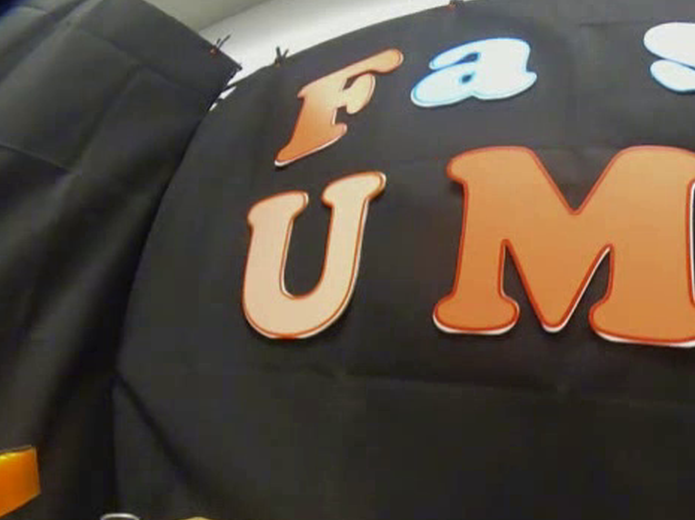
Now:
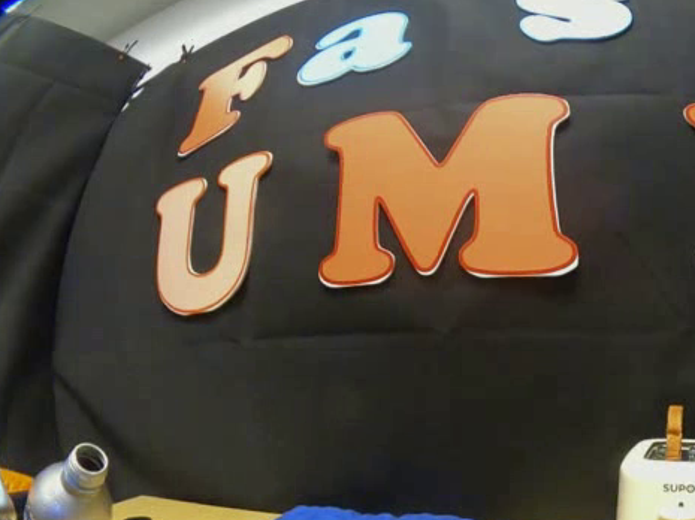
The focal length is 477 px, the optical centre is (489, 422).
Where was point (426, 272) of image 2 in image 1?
[552, 328]
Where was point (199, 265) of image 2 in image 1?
[294, 286]
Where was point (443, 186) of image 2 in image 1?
[577, 236]
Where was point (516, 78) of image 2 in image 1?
[649, 127]
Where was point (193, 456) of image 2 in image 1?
[265, 486]
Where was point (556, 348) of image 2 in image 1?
[678, 417]
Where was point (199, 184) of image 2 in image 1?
[299, 198]
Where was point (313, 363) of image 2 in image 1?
[415, 407]
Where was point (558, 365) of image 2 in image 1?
[677, 434]
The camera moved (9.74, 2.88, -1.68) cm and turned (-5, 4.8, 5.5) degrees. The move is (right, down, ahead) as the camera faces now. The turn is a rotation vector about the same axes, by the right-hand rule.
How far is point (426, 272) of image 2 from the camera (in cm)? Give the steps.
Match in image 1: (552, 328)
Lens distortion: too large to triangulate
Depth ≈ 60.4 cm
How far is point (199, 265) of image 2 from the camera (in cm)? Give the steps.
Match in image 1: (294, 286)
Lens distortion: too large to triangulate
Depth ≈ 69.3 cm
